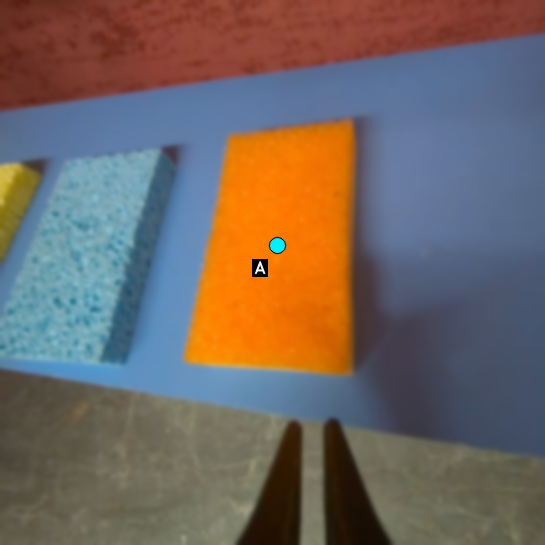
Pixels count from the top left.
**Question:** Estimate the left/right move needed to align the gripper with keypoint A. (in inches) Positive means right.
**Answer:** -0.5

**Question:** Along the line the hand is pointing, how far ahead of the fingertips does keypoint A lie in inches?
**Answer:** 2.6

